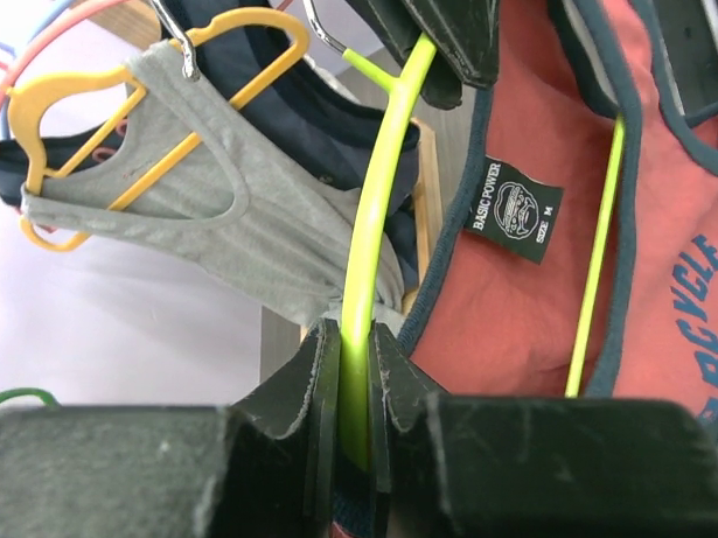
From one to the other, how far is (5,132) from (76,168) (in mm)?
61

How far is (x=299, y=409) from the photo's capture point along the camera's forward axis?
0.077m

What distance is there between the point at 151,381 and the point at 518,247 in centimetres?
63.9

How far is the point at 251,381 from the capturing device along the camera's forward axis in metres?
0.826

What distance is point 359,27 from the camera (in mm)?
820

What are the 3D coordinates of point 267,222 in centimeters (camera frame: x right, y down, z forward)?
(-10.6, -5.4, 53.3)

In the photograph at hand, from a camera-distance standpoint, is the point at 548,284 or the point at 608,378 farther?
the point at 548,284

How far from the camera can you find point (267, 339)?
846 millimetres

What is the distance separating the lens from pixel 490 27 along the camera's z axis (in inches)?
6.23

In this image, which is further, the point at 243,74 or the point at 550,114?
the point at 243,74

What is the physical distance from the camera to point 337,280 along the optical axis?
0.649 metres

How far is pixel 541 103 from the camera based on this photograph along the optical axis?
0.753 feet

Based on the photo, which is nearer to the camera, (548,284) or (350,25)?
(548,284)

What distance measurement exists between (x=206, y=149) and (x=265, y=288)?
0.766 ft

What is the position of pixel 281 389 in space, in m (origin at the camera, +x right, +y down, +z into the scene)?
(-0.015, 0.023, 0.088)

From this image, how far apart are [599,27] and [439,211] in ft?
1.500

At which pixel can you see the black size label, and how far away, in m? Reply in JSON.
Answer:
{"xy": [515, 209], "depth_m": 0.204}

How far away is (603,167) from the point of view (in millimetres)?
243
